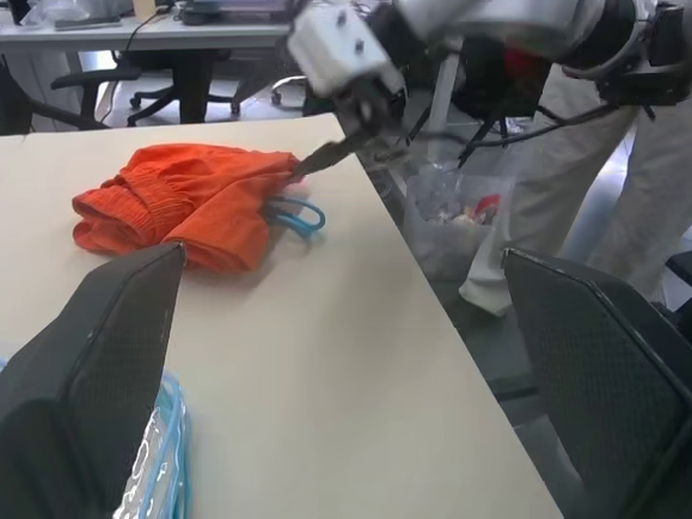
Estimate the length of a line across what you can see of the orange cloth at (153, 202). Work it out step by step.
Real span ≈ 15.6 cm
Endpoints: (79, 195), (258, 212)
Apparent span = √((258 − 79)² + (212 − 195)²) = 180 px
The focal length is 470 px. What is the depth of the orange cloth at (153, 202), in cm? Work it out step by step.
Depth = focal length × real span / apparent span = 470 × 15.6 / 180 = 40.7 cm
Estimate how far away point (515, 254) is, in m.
0.10
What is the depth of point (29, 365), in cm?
6.1
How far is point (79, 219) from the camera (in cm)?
45.4
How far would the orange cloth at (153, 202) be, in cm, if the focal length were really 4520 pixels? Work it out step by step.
Depth = focal length × real span / apparent span = 4520 × 15.6 / 180 = 391.7 cm
